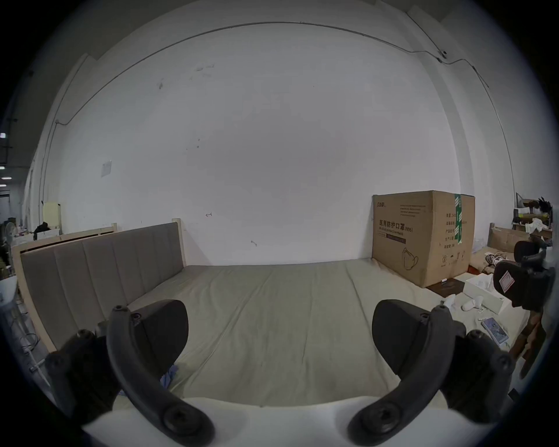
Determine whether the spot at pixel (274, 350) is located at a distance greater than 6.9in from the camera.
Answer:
Yep.
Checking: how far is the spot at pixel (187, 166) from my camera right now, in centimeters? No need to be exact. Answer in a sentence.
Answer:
The spot at pixel (187, 166) lies at roughly 113cm from the camera.
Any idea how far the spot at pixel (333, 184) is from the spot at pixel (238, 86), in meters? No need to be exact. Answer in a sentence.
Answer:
The direct distance between the spot at pixel (333, 184) and the spot at pixel (238, 86) works out to 1.15m.
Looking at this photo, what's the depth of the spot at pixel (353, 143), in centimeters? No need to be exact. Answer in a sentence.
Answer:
From the lens, the spot at pixel (353, 143) is about 111cm away.
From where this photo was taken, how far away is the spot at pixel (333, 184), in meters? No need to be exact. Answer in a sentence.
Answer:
Measured from the camera, the spot at pixel (333, 184) is 1.15m away.
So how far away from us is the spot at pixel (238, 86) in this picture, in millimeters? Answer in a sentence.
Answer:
The spot at pixel (238, 86) is at a depth of 1061mm.
